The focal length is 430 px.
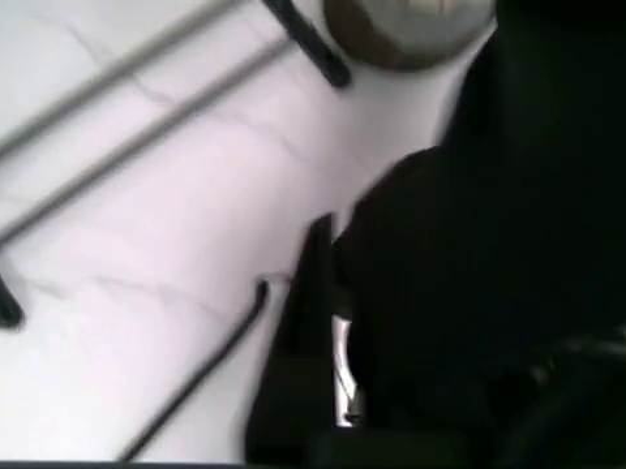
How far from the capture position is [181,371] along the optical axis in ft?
2.301

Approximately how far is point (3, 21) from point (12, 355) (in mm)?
634

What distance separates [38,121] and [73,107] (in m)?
0.069

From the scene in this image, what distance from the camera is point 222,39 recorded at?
82.5cm

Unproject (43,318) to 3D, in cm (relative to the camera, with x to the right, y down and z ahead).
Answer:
(-45.5, 14.2, 70.5)

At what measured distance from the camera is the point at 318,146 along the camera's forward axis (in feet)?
2.605

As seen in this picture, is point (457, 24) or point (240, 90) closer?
point (457, 24)

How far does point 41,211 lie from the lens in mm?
740

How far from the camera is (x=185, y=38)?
0.822 m

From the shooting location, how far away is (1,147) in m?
0.759

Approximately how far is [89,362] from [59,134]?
0.415 m

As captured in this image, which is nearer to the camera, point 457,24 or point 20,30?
point 457,24

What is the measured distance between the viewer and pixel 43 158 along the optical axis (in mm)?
761

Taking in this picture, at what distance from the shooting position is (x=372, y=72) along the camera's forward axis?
2.710ft

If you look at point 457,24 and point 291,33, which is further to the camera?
point 291,33

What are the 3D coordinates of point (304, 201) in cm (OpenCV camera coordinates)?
(-1.6, -6.0, 77.3)

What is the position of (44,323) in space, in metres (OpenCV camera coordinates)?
(-0.452, 0.151, 0.704)

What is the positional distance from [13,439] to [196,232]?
44.0 centimetres

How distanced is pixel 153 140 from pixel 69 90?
0.196 m

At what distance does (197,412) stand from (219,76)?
0.607m

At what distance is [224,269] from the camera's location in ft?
2.424
